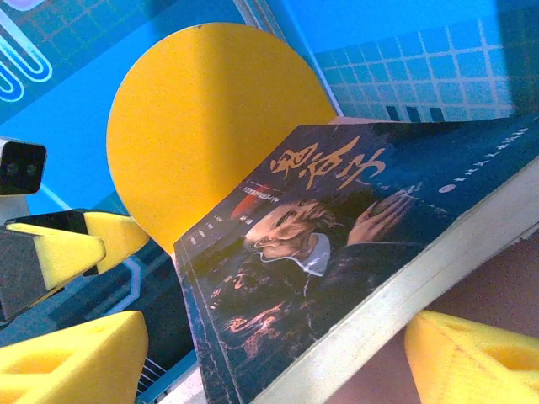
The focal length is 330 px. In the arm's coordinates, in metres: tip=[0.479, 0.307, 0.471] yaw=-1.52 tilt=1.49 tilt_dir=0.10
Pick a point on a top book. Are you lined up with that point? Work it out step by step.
Top book: at (360, 220)
Where the gripper would land if lowered straight down: (282, 335)
Offset right in the image ≈ 0.032 m
Offset up in the image ≈ 0.038 m
Image right, in the arm's axes = (cos(yaw), sin(yaw)) = (cos(-1.52), sin(-1.52)) = (0.051, -0.999)
Image up, in the arm's axes = (-sin(yaw), cos(yaw)) = (0.999, 0.051)
Move = offset right × image right + offset up × image up = 0.032 × (0.051, -0.999) + 0.038 × (0.999, 0.051) = (0.040, -0.030) m
Target = tip + move = (0.479, 0.307) + (0.040, -0.030) = (0.519, 0.277) m
Distance to move = √(0.040² + (-0.030)²) = 0.050 m
Lined up (within 0.02 m)? 0.050 ≥ 0.02, so no
